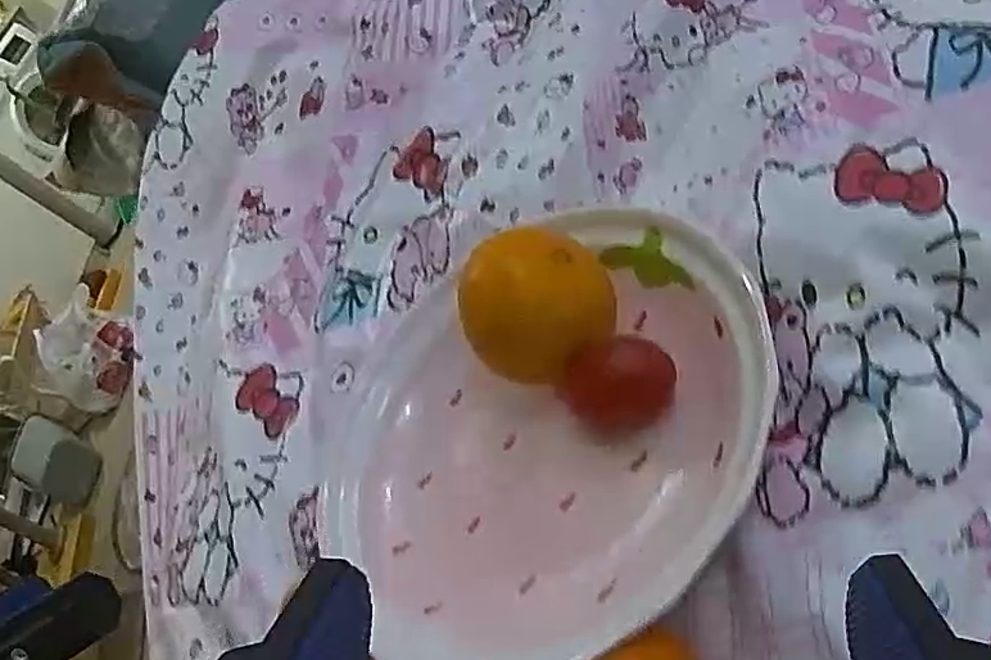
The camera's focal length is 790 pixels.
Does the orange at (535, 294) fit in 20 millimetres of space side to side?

no

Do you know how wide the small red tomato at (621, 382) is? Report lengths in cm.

approx. 3.9 centimetres

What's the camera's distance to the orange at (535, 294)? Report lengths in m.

approx. 0.287 metres

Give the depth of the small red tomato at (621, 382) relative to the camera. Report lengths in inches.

approx. 11.0 inches

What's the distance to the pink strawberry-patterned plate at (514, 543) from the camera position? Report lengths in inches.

approx. 11.5 inches

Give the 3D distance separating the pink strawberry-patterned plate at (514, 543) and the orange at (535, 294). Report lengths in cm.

approx. 9.3 centimetres

